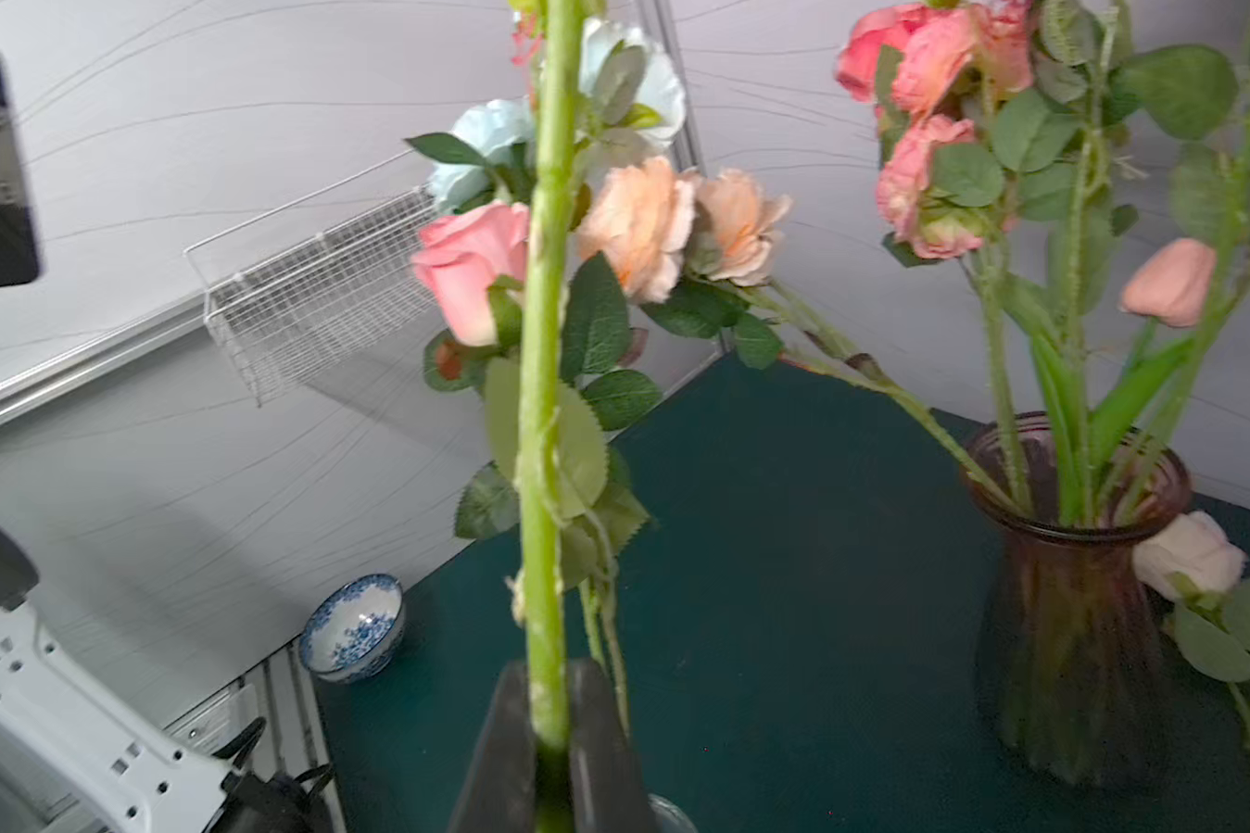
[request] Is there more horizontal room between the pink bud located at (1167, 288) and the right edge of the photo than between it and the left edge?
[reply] no
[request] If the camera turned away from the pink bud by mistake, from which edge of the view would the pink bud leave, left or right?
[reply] right
